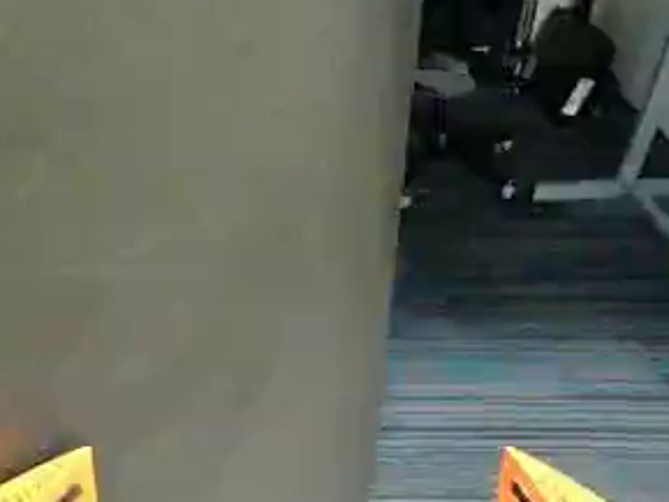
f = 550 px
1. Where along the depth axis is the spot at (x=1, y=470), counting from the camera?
0.14 meters
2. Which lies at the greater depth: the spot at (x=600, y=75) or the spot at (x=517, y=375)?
the spot at (x=600, y=75)
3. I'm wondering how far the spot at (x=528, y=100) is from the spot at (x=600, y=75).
0.31 meters
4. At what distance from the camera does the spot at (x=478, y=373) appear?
1.31 meters
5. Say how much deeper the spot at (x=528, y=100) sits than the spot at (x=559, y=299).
1.16 meters
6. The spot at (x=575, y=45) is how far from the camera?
2.51 meters
